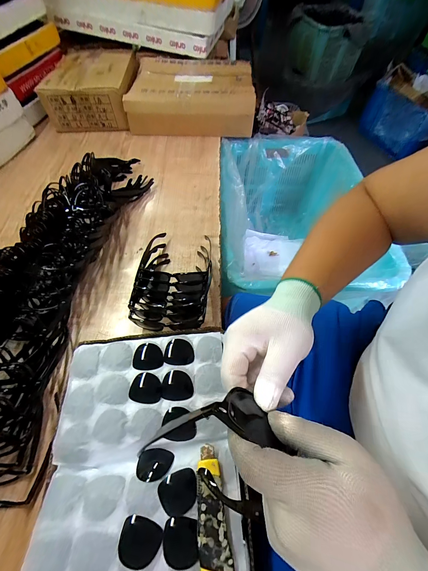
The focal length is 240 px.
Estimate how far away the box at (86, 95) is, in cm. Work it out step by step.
Opposite edges: (35, 89), (129, 88)
Real size: about 35.2 cm
Size in pixels = sqrt((129 - 35)^2 + (89 - 88)^2) = 94 px
Depth = focal length * real size / size in pixels = 240 * 35.2 / 94 = 89.9 cm
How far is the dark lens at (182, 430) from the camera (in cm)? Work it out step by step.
Opposite edges: (179, 406), (179, 441)
Real size: about 5.5 cm
Size in pixels = 441 - 406 = 35 px
Depth = focal length * real size / size in pixels = 240 * 5.5 / 35 = 37.7 cm
